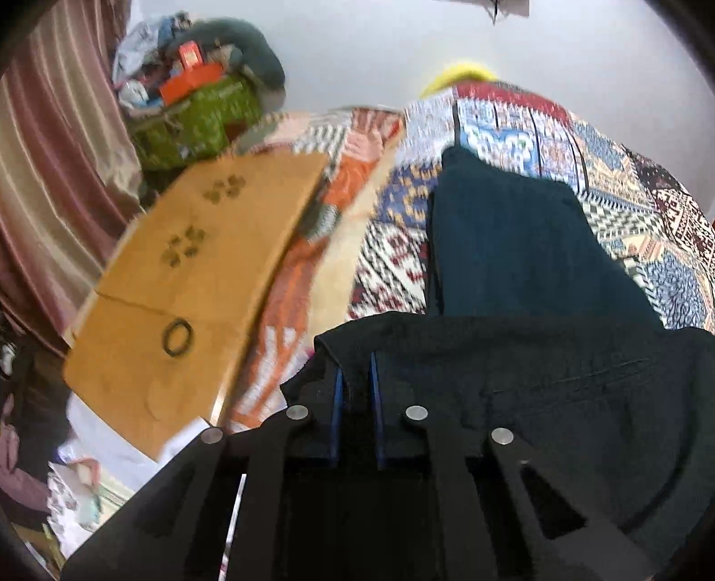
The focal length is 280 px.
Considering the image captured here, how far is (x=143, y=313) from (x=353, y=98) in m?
1.244

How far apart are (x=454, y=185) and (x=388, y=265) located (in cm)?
11.4

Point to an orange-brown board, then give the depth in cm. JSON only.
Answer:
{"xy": [193, 287], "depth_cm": 29.4}

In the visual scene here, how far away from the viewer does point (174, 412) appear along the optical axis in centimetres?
21.0

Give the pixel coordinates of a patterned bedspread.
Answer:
(627, 188)

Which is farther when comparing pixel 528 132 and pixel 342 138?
pixel 342 138

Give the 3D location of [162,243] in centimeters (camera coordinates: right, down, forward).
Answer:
(-30.1, -7.2, 35.0)

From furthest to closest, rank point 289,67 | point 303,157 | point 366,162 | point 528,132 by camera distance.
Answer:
point 289,67
point 366,162
point 303,157
point 528,132

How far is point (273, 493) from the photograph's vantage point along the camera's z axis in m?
0.046

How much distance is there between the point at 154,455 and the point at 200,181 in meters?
0.467

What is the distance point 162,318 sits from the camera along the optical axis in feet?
0.890

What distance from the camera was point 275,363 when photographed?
0.279 meters

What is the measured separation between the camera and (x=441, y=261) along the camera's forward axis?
0.772 feet

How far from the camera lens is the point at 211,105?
0.804 metres

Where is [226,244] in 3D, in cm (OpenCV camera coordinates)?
(-17.1, -6.0, 33.2)

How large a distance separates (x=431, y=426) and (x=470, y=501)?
0.088 feet

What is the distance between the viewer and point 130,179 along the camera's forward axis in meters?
0.884

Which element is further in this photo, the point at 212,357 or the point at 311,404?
the point at 212,357

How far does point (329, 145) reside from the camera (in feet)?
1.863

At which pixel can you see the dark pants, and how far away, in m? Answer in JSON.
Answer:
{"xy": [528, 251], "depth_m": 0.227}
